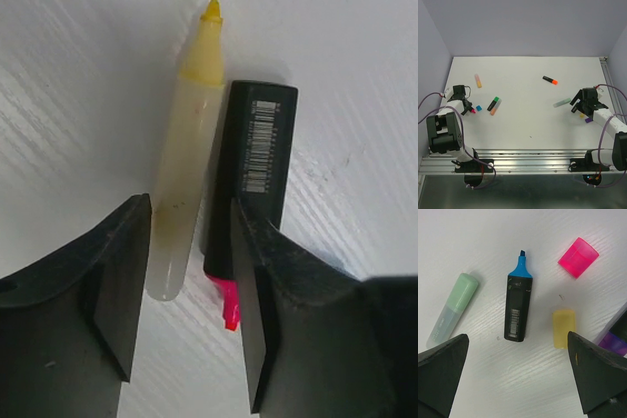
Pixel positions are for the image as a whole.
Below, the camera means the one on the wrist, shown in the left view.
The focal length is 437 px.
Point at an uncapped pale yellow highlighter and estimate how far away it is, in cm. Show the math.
Pixel: (181, 162)
Opposite edges: (154, 298), (219, 3)
Size in pixels = √((219 − 154)² + (298 − 3)²) = 302 px
Real size ≈ 10.8 cm
Depth = focal length × real size ÷ size in pixels = 437 × 10.8 ÷ 302 = 15.6 cm
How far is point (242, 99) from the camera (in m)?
0.146
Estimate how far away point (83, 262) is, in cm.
8.9
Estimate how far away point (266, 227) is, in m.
0.111
